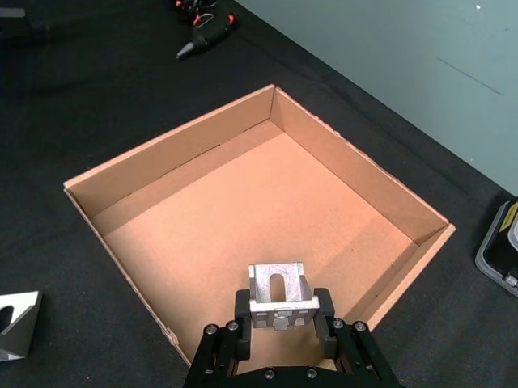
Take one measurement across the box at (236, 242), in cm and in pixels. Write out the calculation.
Physical span ≈ 20.4 cm
Opposite edges: (146, 306), (364, 154)
Span in the image = √((364 − 146)² + (306 − 154)²) = 266 px
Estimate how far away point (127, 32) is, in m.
0.395
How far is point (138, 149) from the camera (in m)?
0.240
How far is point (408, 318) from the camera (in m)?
0.232
